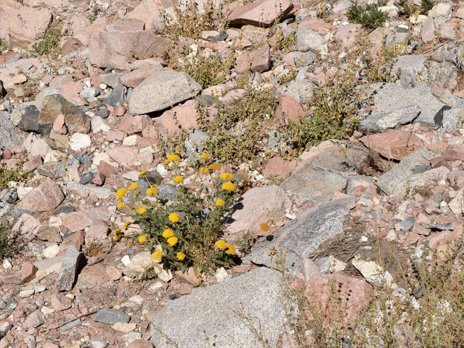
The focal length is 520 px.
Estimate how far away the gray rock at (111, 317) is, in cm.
419.9
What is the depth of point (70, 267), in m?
4.51
